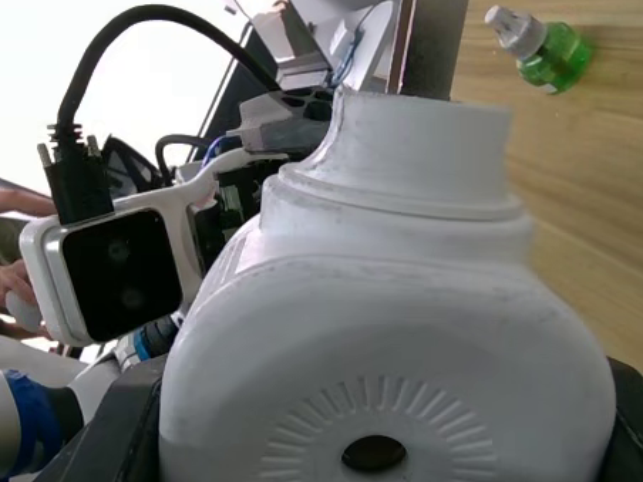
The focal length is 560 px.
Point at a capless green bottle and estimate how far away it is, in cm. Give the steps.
Position in the image: (552, 53)
Edges: (493, 29), (584, 70)
Apparent size = √((584 - 493)² + (70 - 29)²) = 100 px
Actual size ≈ 7.2 cm
Depth = focal length · actual size / apparent size = 560 · 7.2 / 100 = 40.3 cm
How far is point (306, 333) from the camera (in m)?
0.062
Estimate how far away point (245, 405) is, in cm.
6.6
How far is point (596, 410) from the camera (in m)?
0.066
